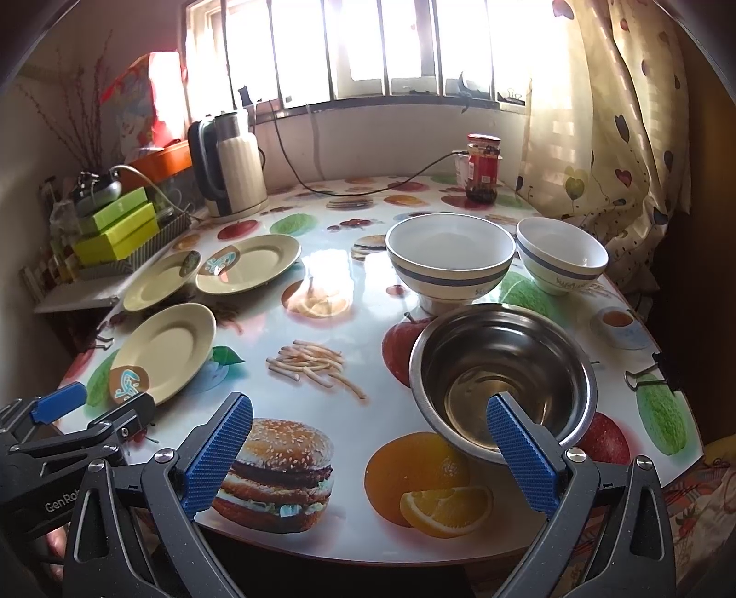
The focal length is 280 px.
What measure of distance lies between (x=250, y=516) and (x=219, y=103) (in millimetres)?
926

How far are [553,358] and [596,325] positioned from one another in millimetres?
117

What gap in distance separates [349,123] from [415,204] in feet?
1.09

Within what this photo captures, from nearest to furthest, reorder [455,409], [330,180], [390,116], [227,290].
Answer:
1. [455,409]
2. [227,290]
3. [390,116]
4. [330,180]

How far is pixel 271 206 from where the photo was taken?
1.891ft

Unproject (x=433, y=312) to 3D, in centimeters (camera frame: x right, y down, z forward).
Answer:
(6.1, 0.0, 25.8)

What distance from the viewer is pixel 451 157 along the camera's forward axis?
641 millimetres

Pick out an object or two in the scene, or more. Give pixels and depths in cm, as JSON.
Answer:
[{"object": "red jar", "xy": [482, 168], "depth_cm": 45.3}, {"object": "larger bowl", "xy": [450, 258], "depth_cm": 25.1}, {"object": "steel bowl", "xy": [502, 373], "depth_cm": 19.6}, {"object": "smaller bowl", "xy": [561, 253], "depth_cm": 27.3}]

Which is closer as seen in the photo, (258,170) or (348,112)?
(258,170)

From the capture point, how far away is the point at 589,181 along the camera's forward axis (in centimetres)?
42.5

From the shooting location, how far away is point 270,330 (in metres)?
0.26

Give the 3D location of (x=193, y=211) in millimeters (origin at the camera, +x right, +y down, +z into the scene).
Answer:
(-499, -289, 665)

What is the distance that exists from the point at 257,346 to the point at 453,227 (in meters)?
0.22

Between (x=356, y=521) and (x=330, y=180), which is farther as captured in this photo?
(x=330, y=180)

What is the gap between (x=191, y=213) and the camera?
65.5cm

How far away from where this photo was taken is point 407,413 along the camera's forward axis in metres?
0.19

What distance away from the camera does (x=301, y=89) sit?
566 millimetres

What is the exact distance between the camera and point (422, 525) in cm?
12.5
